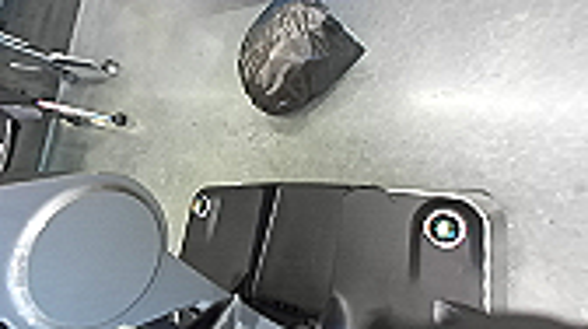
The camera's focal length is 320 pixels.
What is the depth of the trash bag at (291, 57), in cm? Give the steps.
Physical span ≈ 24.6 cm
Edges: (257, 23), (324, 90)
Span in pixels = √((324 - 257)² + (90 - 23)²) = 95 px
Distance from the camera = focal length · physical span / span in pixels = 320 · 24.6 / 95 = 82.9 cm
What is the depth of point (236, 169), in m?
1.098
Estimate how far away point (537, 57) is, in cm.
69.0
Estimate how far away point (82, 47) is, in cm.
201.0
